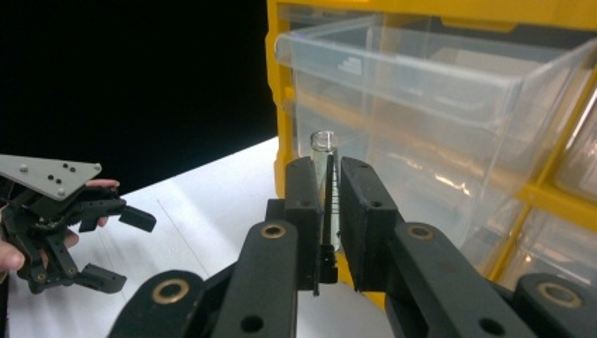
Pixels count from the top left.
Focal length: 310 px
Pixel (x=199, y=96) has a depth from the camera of 109.3 centimeters.
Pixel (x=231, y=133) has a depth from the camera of 123.4 centimeters.
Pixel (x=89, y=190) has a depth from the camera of 35.9 centimeters.
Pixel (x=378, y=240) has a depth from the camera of 7.4 centimeters.
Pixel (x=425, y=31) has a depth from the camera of 20.6 centimeters.
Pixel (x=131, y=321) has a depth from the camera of 4.9 centimeters.
